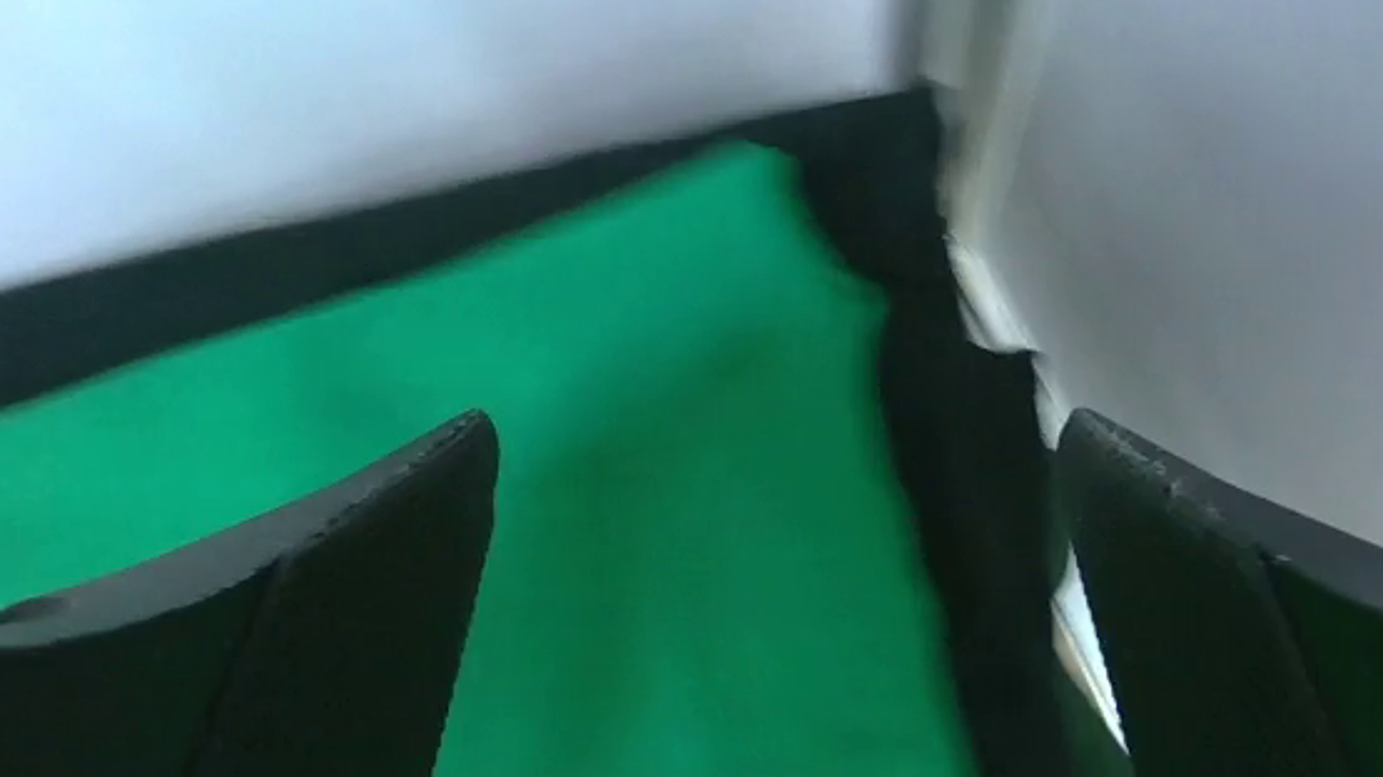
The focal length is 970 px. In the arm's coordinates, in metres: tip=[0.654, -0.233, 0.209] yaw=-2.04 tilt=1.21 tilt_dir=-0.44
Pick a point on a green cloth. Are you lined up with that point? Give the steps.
Green cloth: pixel (706, 718)
Going straight down, the gripper lands at: (803, 496)
Offset right in the image ≈ -0.019 m
Offset up in the image ≈ -0.042 m
Image right, in the arm's axes = (cos(yaw), sin(yaw)) = (cos(-2.04), sin(-2.04)) = (-0.452, -0.892)
Image up, in the arm's axes = (-sin(yaw), cos(yaw)) = (0.892, -0.452)
Move = offset right × image right + offset up × image up = -0.019 × (-0.452, -0.892) + (-0.042) × (0.892, -0.452) = (-0.029, 0.036) m
Target = tip + move = (0.654, -0.233) + (-0.029, 0.036) = (0.625, -0.197) m
Length of the move = √((-0.029)² + 0.036²) = 0.046 m
Lined up (within 0.02 m)? 0.046 ≥ 0.02, so no
